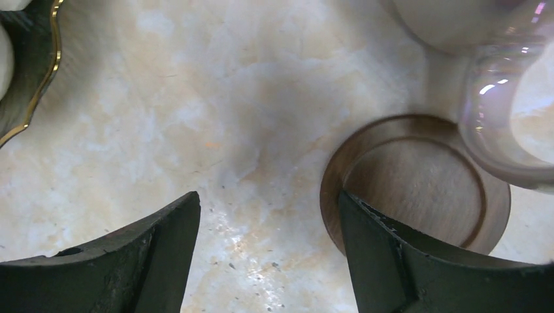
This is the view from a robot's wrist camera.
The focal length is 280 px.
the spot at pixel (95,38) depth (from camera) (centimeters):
18.1
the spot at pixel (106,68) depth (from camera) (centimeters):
18.3
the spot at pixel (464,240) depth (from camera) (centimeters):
14.0
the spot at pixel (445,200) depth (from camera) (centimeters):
14.0
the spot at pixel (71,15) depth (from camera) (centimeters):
18.3
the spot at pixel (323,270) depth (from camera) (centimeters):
16.8
